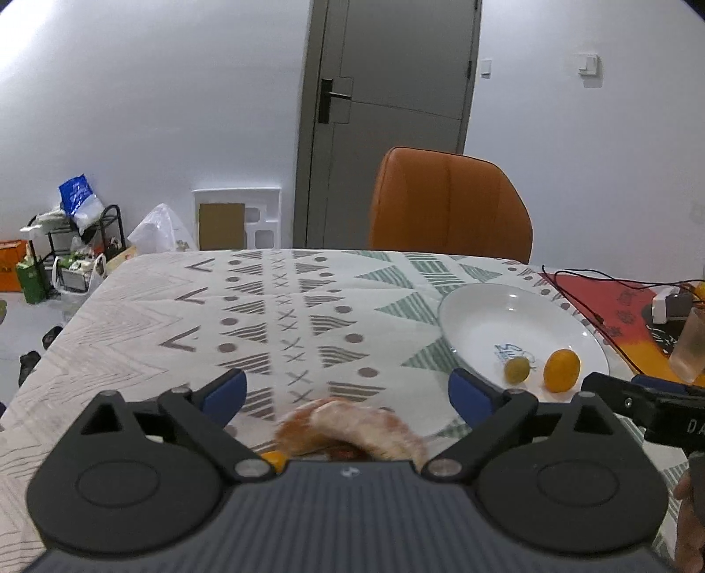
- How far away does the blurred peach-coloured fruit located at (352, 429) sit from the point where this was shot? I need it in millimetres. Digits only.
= 205
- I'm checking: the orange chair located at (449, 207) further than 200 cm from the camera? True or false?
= False
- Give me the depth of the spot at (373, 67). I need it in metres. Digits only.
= 1.325
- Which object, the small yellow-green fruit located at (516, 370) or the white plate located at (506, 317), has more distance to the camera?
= white plate
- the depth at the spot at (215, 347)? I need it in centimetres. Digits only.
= 28.8
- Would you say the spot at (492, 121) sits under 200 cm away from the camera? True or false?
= True
